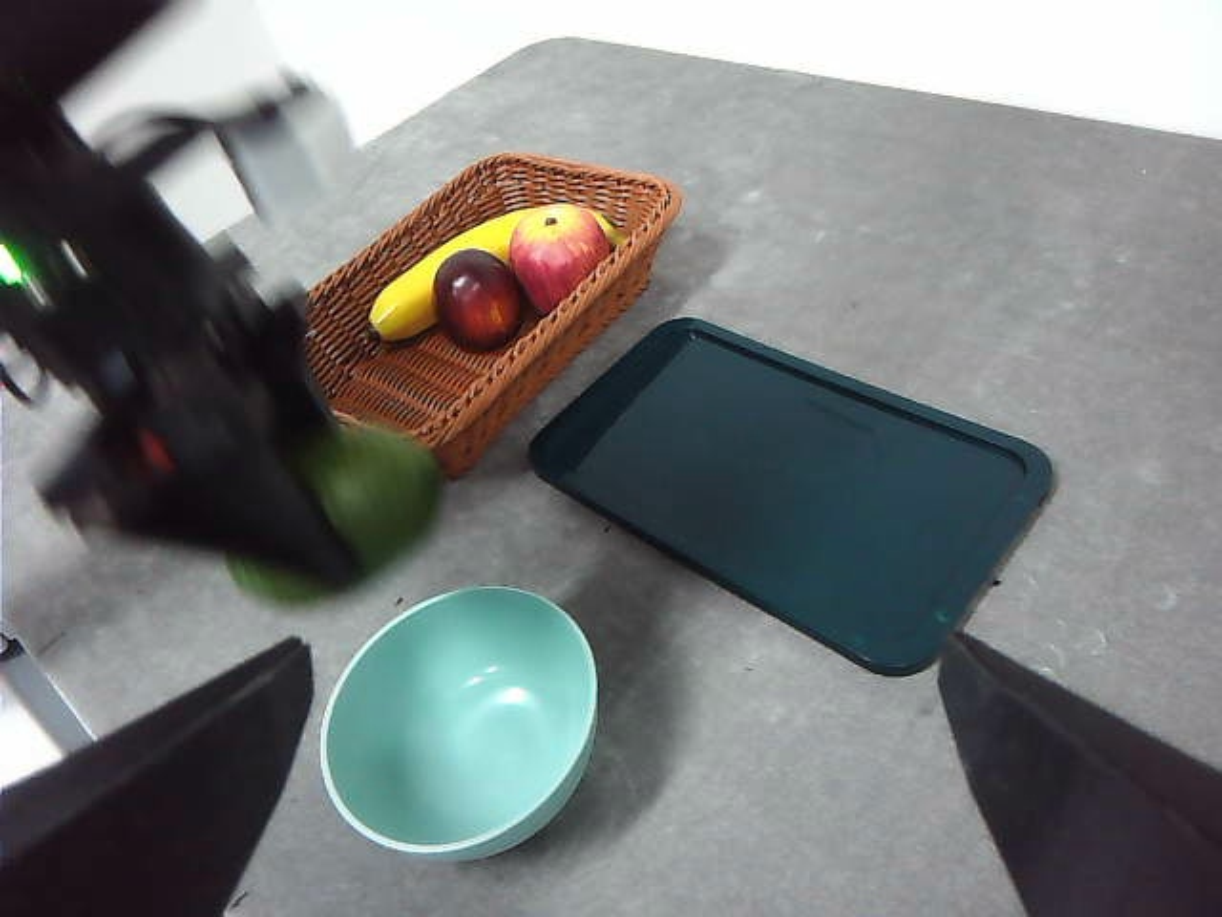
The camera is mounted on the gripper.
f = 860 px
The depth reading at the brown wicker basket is 19.4 inches.
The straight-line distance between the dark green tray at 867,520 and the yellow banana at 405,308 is 13.7 inches.
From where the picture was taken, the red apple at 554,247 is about 22.4 inches away.
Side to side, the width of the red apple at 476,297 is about 2.3 inches.
